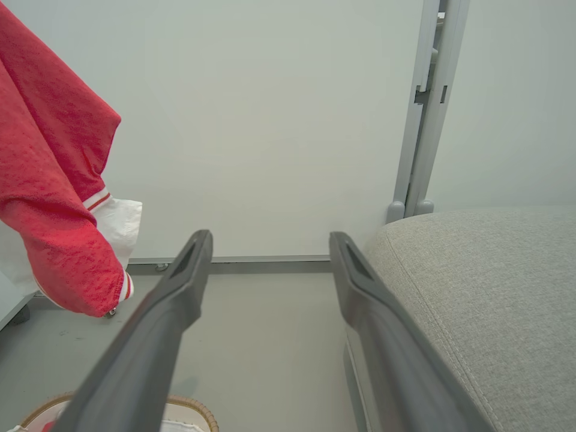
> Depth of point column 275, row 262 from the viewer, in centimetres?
90 centimetres
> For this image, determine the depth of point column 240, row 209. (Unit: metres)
0.74 metres
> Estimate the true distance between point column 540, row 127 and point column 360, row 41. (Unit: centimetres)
44 centimetres
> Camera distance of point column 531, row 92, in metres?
0.63 metres
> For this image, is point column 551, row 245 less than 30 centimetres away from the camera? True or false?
false
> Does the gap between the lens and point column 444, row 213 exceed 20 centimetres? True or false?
true
